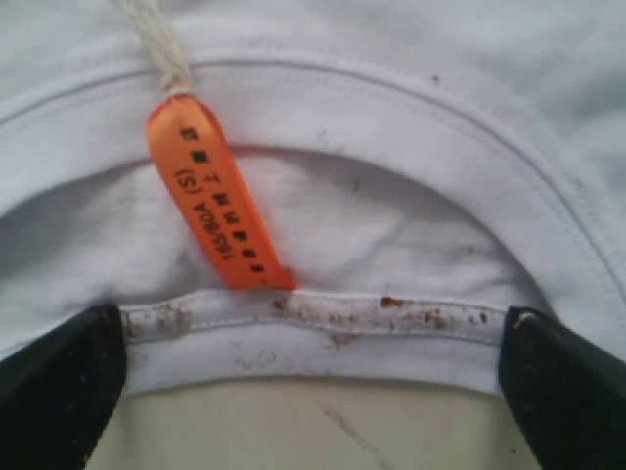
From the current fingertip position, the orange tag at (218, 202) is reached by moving two centimetres to the left, four centimetres up and one centimetre back.
